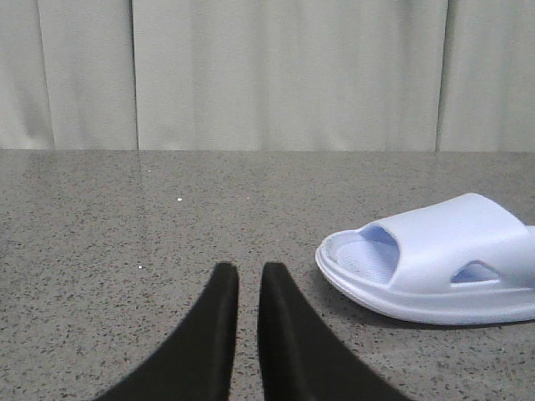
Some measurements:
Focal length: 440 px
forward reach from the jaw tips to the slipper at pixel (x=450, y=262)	13.0 cm.
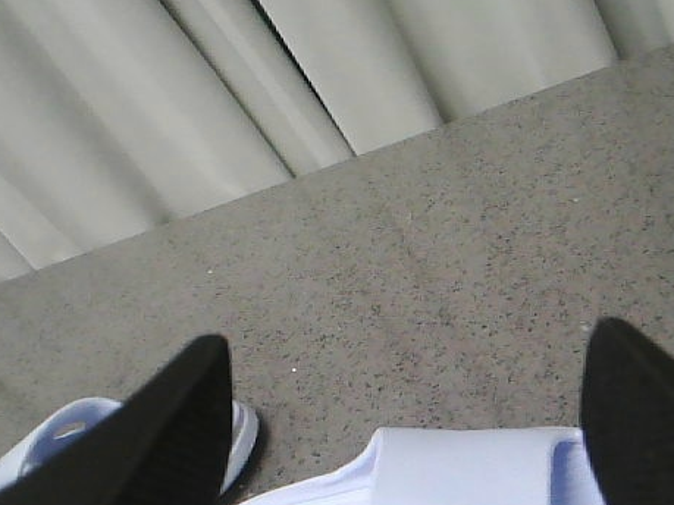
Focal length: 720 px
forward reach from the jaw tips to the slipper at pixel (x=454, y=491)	13.3 cm.
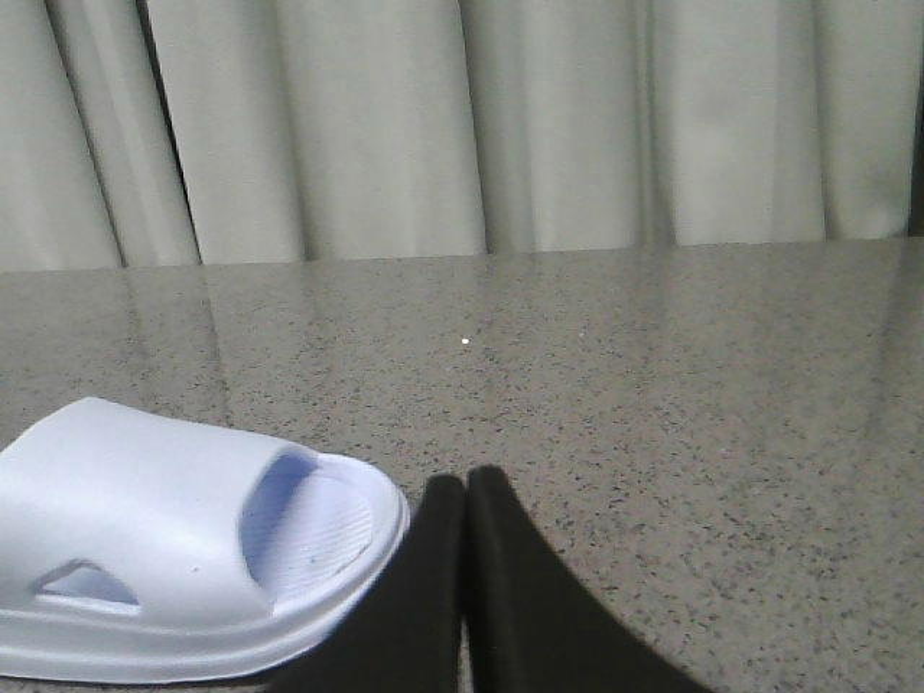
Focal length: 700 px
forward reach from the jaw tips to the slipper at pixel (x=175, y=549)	7.4 cm.
